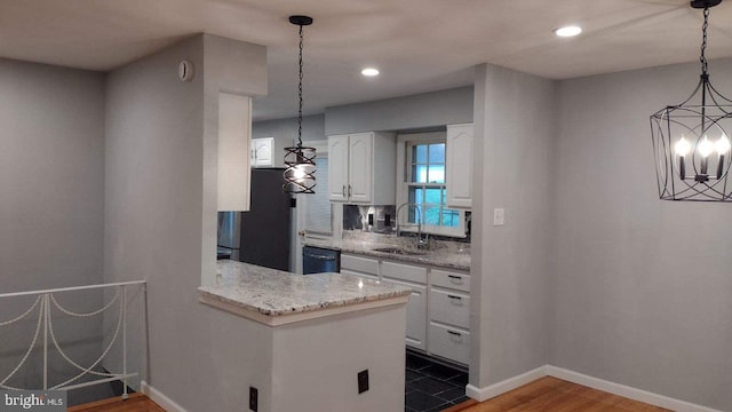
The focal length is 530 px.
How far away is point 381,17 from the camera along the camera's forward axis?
268cm

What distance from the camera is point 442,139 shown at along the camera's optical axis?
5113 millimetres

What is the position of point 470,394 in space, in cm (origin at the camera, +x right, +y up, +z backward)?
(73, -132, -373)

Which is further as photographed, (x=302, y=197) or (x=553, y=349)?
(x=302, y=197)

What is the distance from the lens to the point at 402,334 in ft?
10.2

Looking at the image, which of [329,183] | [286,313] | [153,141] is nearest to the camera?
[286,313]

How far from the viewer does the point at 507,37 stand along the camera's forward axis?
3002 millimetres

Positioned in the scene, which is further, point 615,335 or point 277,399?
point 615,335

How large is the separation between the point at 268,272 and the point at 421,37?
5.87 feet

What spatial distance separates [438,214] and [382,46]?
7.51ft

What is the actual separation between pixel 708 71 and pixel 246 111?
299 centimetres

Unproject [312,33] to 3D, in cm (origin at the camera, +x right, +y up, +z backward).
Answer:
(-30, 97, -299)

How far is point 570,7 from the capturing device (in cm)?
249

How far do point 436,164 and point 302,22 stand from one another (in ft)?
8.93

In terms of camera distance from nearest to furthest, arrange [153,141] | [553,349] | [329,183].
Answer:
[153,141]
[553,349]
[329,183]

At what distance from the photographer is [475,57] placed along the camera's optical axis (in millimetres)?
3498

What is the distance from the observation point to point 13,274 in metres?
3.96

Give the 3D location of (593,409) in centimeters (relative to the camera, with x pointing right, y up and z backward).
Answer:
(154, -138, -362)

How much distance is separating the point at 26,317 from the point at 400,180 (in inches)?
135

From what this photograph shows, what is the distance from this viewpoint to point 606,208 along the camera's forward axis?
3.93 meters

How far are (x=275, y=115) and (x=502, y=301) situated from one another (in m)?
3.76

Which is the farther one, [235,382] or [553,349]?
[553,349]

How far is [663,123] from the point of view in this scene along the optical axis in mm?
3676
